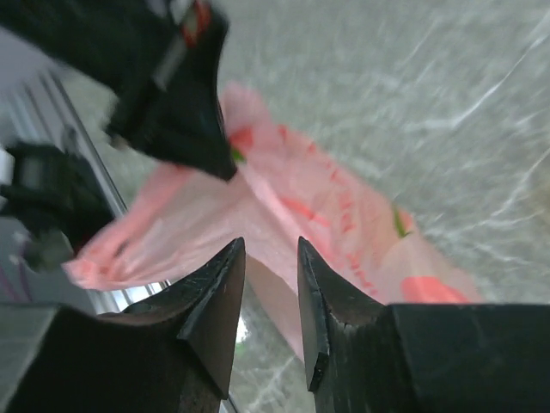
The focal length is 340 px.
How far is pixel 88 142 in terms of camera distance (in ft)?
1.73

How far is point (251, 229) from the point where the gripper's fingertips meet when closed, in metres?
0.11

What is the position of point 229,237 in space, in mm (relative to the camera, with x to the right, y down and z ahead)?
(-41, 25, 264)

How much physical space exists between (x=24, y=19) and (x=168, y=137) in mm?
93

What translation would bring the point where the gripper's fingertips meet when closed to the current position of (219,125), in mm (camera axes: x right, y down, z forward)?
(-38, -74, 87)

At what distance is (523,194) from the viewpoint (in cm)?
42.2

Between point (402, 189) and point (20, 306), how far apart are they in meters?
0.45

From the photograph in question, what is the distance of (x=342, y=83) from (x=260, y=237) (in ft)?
1.12

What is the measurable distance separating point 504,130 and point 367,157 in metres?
0.19

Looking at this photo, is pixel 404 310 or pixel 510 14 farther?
pixel 510 14

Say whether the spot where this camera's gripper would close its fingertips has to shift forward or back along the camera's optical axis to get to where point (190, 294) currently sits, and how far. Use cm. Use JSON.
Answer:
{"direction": "back", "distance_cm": 6.4}

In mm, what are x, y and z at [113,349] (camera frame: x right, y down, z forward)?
(-21, 18, 43)

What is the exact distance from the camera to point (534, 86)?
0.47 metres

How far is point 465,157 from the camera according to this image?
1.465 feet

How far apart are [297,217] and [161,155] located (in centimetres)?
10.6

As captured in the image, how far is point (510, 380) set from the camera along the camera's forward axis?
2.9 centimetres

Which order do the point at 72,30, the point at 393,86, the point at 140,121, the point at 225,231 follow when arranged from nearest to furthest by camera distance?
the point at 72,30, the point at 140,121, the point at 225,231, the point at 393,86

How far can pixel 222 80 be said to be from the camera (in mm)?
536

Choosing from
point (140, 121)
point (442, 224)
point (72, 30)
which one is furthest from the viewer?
point (442, 224)

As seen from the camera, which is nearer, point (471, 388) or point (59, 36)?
point (471, 388)

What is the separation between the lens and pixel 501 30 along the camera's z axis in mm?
505

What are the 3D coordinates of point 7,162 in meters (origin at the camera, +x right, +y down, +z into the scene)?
(-0.278, -0.043, 0.338)

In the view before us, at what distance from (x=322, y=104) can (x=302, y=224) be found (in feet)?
0.97

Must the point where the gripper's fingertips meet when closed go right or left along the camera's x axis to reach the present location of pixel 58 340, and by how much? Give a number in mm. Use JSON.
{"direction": "left", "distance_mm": 17}

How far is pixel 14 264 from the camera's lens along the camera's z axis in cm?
47.3

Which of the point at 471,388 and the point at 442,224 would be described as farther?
the point at 442,224

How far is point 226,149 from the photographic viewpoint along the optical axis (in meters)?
0.25
